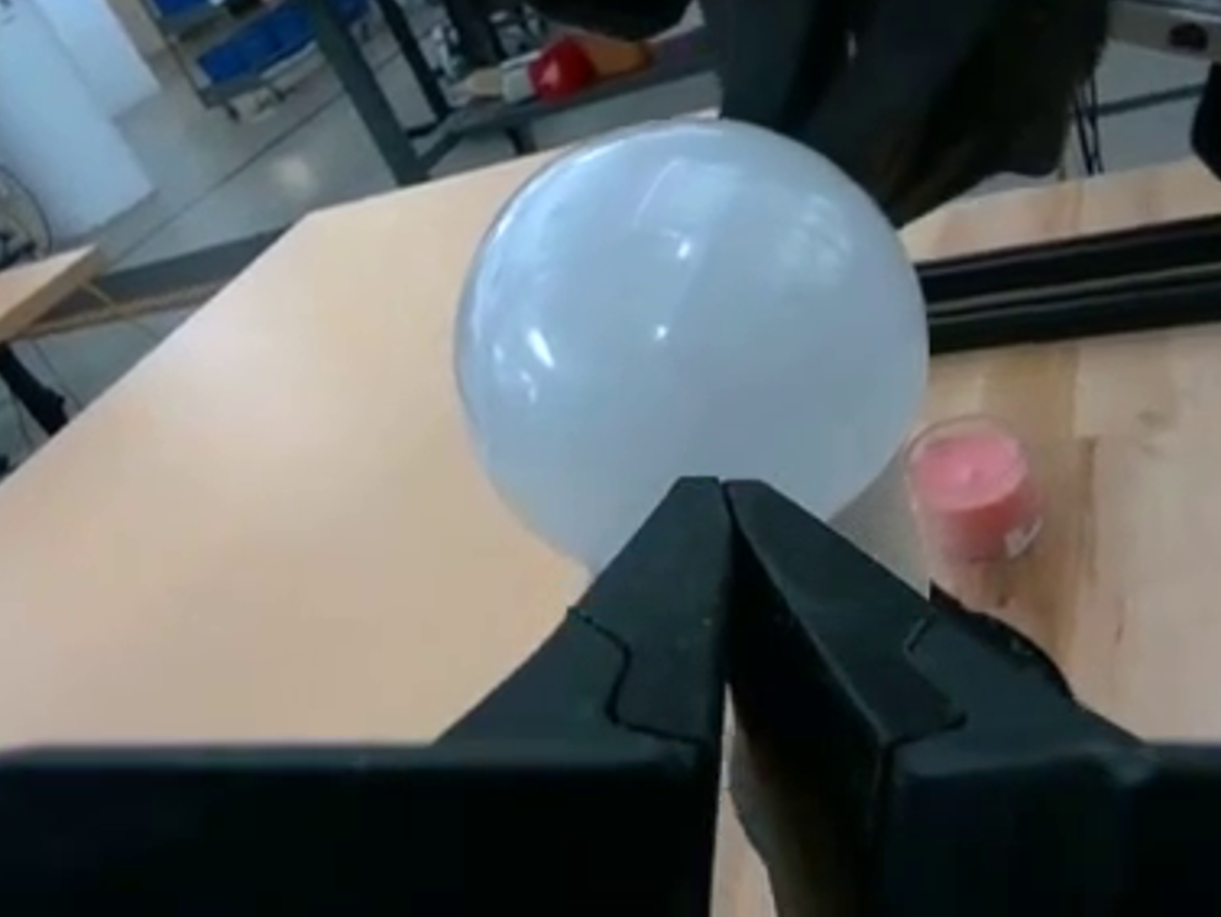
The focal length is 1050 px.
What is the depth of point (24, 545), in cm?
82.8
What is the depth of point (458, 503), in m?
0.638
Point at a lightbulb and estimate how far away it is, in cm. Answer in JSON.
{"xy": [694, 319], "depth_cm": 13.1}
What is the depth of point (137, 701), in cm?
59.6
